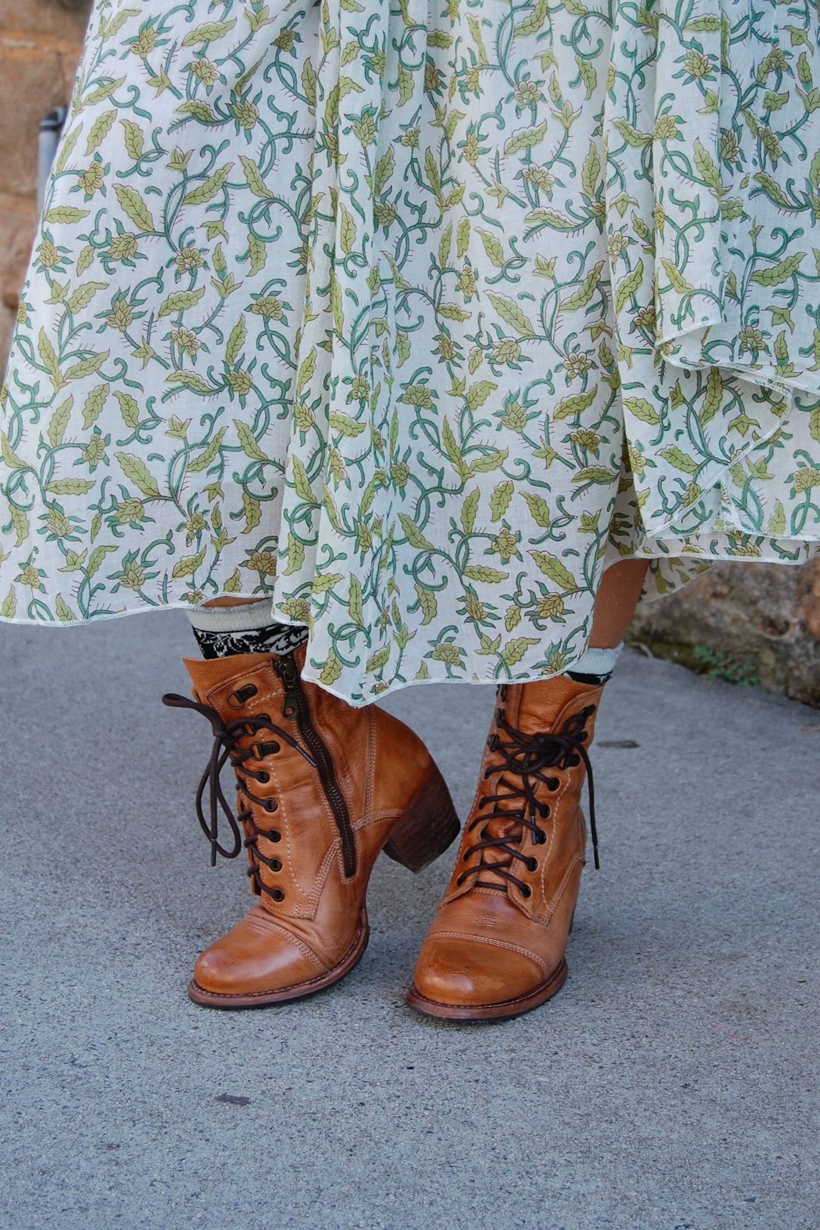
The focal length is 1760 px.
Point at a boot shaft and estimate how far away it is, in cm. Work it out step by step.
Location: (529, 799)
Edges: (494, 911), (561, 675)
Size in pixels = √((561 - 494)² + (911 - 675)²) = 245 px
Actual size ≈ 15.8 cm
Depth = focal length · actual size / size in pixels = 1760 · 15.8 / 245 = 113.5 cm
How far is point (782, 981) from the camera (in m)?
1.126
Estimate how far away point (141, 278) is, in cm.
102.8
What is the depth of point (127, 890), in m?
1.246
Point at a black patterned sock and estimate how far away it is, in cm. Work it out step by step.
Location: (244, 630)
Edges: (191, 625), (306, 635)
Size in pixels = √((306 - 191)² + (635 - 625)²) = 115 px
Actual size ≈ 7.3 cm
Depth = focal length · actual size / size in pixels = 1760 · 7.3 / 115 = 111.7 cm
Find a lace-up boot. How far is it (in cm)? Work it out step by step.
Location: (304, 823)
Edges: (299, 997), (304, 651)
Size in pixels = √((304 - 299)² + (997 - 651)²) = 346 px
Actual size ≈ 22.1 cm
Depth = focal length · actual size / size in pixels = 1760 · 22.1 / 346 = 112.4 cm
